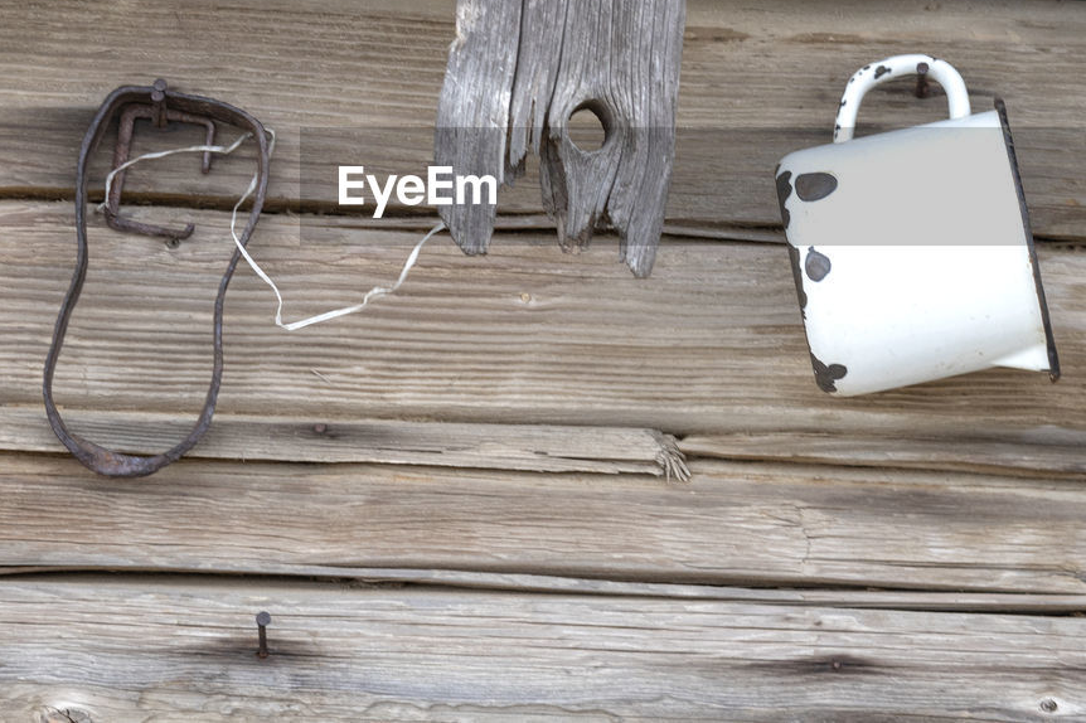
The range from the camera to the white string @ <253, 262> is 61 centimetres.
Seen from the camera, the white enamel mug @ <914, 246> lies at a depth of 55 centimetres.
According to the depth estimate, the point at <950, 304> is 55 centimetres from the camera.
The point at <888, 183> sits 56 centimetres from the camera.
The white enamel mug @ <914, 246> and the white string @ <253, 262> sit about 23 centimetres from each other.
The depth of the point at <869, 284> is 55 centimetres.
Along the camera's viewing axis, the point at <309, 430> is 61 centimetres out.
